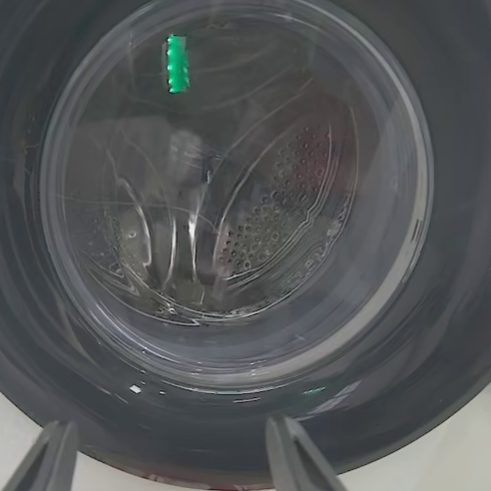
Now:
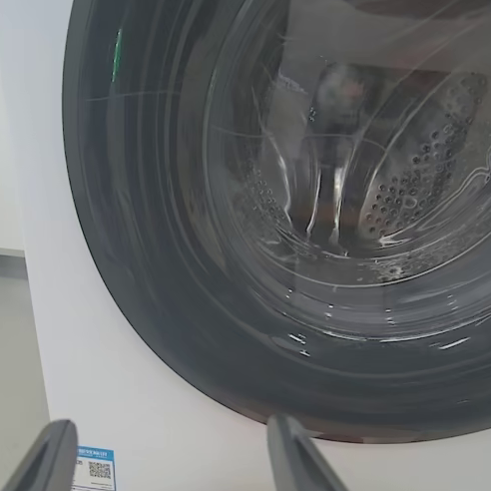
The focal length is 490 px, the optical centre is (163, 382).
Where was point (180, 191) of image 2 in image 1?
[23, 245]
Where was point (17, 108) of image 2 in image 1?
out of view
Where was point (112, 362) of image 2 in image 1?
out of view
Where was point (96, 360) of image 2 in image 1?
out of view
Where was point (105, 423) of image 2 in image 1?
out of view
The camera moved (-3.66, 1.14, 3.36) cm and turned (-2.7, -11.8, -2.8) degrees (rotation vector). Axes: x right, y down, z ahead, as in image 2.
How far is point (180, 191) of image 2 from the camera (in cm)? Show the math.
Same point in image 1: (23, 245)
Lens distortion: small
Without the rotation = (23, 245) rotated by (2.7, 11.8, 2.8) degrees = (133, 221)
Disparity in x = 133 - 180 = -47 px
Pixels from centre = 133 - 163 = -30 px
Depth = (focal length * move right - pixels from centre * move ahead) / disparity = (490 * (-3.66) - (-30) * 3.36) / (-47) = (-1793.4 - (-100.8)) / (-47) = -1692.6 / (-47) = 36.0 cm
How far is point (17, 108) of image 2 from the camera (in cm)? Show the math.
Same point in image 1: out of view, so can't triangulate
Depth ~ 33.8 cm
